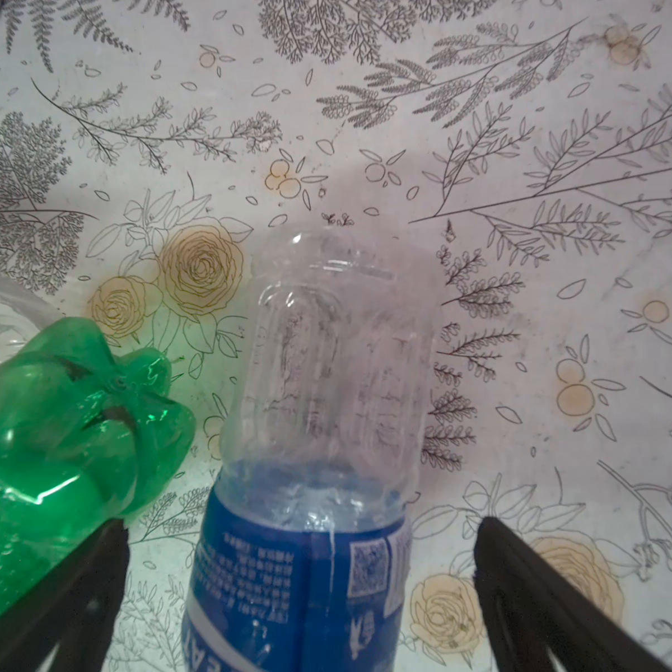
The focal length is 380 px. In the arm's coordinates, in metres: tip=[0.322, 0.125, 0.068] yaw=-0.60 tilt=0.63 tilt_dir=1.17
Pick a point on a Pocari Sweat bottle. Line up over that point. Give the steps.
Pocari Sweat bottle: pixel (294, 598)
Spot straight below the gripper: (297, 542)
Offset right in the picture ≈ 0.000 m
Offset up in the picture ≈ -0.009 m
Picture right, in the arm's axes = (cos(yaw), sin(yaw)) = (cos(-0.60), sin(-0.60)) = (0.825, -0.565)
Picture up, in the arm's axes = (-sin(yaw), cos(yaw)) = (0.565, 0.825)
Move = offset right * picture right + offset up * picture up = 0.000 * (0.825, -0.565) + (-0.009) * (0.565, 0.825) = (-0.005, -0.007) m
Goal = tip + move = (0.322, 0.125) + (-0.005, -0.007) = (0.317, 0.118) m
Distance to move = sqrt((-0.005)^2 + (-0.007)^2) = 0.009 m
Lined up before moving (within 0.02 m)? 0.009 < 0.02, so yes
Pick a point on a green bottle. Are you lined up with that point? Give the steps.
Green bottle: pixel (74, 437)
Spot straight below the gripper: (297, 542)
Offset right in the picture ≈ -0.058 m
Offset up in the picture ≈ 0.025 m
Picture right, in the arm's axes = (cos(yaw), sin(yaw)) = (cos(-0.60), sin(-0.60)) = (0.825, -0.565)
Picture up, in the arm's axes = (-sin(yaw), cos(yaw)) = (0.565, 0.825)
Move = offset right * picture right + offset up * picture up = -0.058 * (0.825, -0.565) + 0.025 * (0.565, 0.825) = (-0.034, 0.053) m
Goal = tip + move = (0.322, 0.125) + (-0.034, 0.053) = (0.288, 0.178) m
Distance to move = sqrt((-0.034)^2 + 0.053^2) = 0.063 m
Lined up (within 0.02 m)? 0.063 >= 0.02, so no
